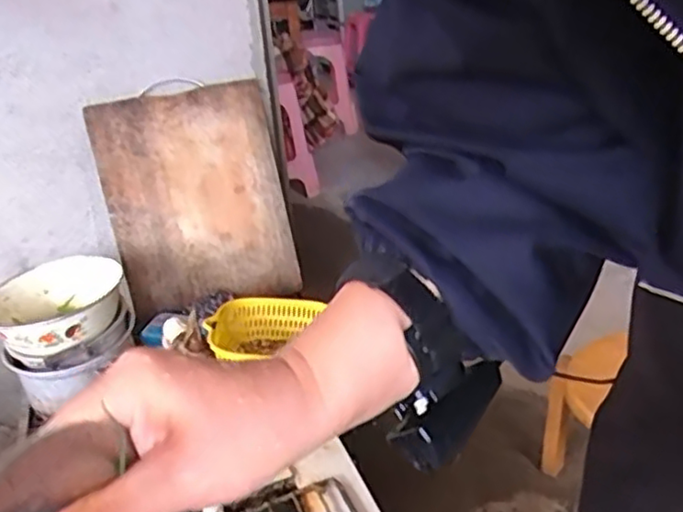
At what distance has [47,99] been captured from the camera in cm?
110.6

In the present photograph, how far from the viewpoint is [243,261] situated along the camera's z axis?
1209 mm

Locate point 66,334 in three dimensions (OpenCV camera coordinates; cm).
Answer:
(-37.2, 10.6, 89.2)

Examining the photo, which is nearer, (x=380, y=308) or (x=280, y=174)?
(x=380, y=308)

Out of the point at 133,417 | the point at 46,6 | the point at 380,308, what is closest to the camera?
the point at 133,417

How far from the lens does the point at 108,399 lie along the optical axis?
25.4cm

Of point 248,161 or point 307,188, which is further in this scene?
point 307,188

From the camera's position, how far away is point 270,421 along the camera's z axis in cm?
26.8

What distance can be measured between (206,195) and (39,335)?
398 millimetres

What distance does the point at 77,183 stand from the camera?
45.92 inches

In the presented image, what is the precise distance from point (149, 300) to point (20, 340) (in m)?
0.30

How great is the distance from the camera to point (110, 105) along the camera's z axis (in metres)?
1.11

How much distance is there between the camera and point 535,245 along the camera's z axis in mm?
308

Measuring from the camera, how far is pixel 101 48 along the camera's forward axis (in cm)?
109.7

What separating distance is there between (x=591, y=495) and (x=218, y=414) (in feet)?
2.01

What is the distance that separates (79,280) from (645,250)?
3.045ft

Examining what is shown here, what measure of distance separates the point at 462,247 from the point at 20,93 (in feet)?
3.27

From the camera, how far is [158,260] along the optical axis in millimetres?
1159

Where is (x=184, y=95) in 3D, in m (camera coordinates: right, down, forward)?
(-0.274, -0.279, 1.145)

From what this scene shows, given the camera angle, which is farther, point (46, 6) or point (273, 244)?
point (273, 244)

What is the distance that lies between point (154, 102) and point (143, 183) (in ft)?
0.46

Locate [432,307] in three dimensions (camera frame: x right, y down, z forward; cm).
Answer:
(4.5, 2.5, 32.3)

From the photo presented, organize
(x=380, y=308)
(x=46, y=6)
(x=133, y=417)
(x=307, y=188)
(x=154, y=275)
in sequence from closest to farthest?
(x=133, y=417) → (x=380, y=308) → (x=46, y=6) → (x=154, y=275) → (x=307, y=188)
